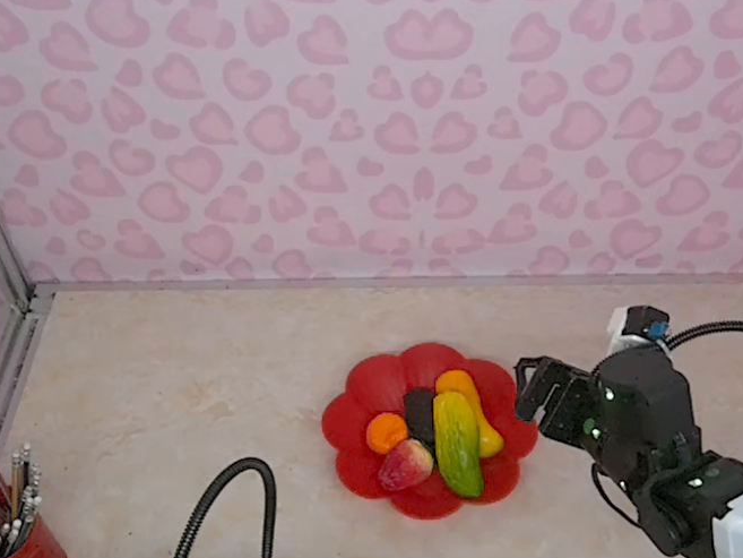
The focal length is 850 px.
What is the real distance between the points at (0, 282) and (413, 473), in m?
0.676
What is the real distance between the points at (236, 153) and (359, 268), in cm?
25.4
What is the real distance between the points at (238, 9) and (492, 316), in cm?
52.0
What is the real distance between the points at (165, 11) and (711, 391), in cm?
82.3
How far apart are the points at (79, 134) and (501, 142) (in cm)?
54.0
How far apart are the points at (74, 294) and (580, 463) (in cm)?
75.5
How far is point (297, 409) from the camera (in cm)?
109.7
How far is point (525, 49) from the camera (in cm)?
99.6
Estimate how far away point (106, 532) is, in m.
0.994
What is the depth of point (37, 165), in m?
1.118
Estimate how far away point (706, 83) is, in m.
1.031
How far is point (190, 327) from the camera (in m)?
1.211
